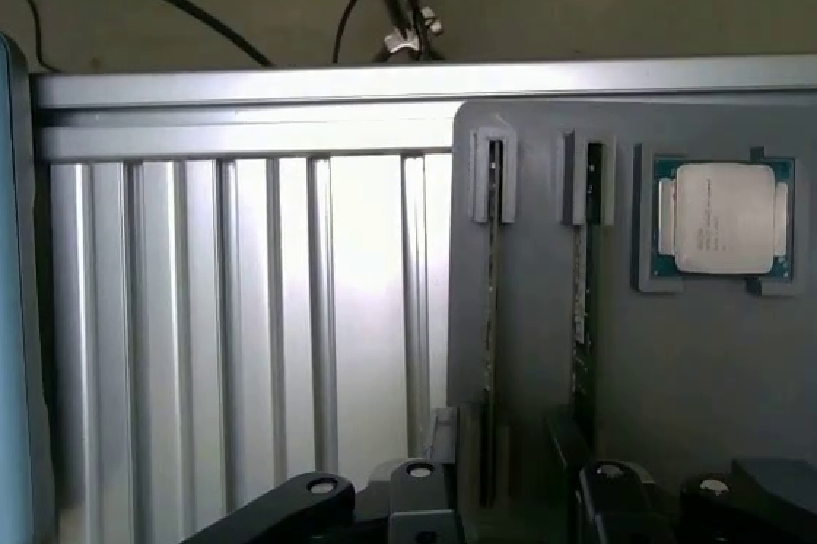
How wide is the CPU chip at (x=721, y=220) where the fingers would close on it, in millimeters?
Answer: Around 51 millimeters.
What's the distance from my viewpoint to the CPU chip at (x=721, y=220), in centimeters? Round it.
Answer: Around 22 centimeters.
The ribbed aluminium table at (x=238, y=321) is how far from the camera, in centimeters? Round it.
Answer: Around 25 centimeters.
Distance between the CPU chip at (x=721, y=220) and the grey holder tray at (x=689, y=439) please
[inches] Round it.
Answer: Around 4 inches.
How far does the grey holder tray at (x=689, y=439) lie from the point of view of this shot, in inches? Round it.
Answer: Around 9 inches.
